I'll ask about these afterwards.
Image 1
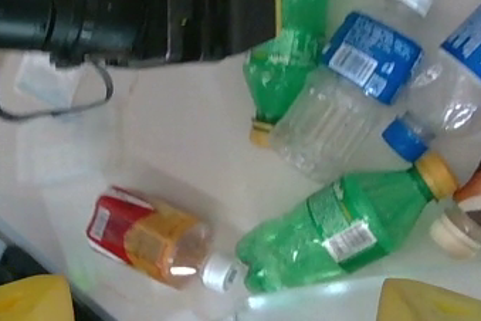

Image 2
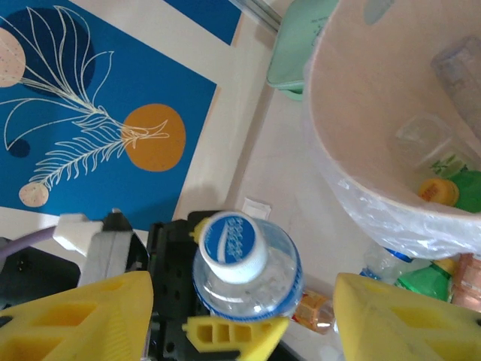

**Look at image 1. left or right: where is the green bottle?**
Right

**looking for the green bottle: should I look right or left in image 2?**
Right

